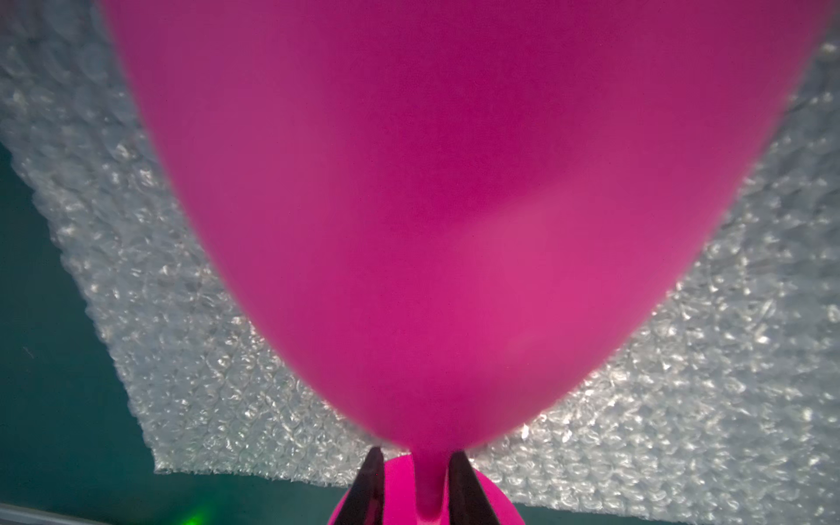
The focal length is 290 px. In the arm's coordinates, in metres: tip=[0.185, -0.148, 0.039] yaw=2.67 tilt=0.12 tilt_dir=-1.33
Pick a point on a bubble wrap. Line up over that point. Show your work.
Bubble wrap: at (695, 432)
Where the gripper would land: (422, 376)
Offset right in the image ≈ 0.108 m
Offset up in the image ≈ -0.017 m
Image right, in the arm's axes = (cos(yaw), sin(yaw)) = (cos(2.67), sin(2.67)) = (-0.891, 0.454)
Image up, in the arm's axes = (-sin(yaw), cos(yaw)) = (-0.454, -0.891)
Move = offset right × image right + offset up × image up = 0.108 × (-0.891, 0.454) + (-0.017) × (-0.454, -0.891) = (-0.089, 0.064) m
Goal = tip + move = (0.185, -0.148) + (-0.089, 0.064) = (0.096, -0.084) m
Distance to move = √((-0.089)² + 0.064²) = 0.110 m
Lined up to begin with (within 0.02 m)? 0.110 ≥ 0.02, so no
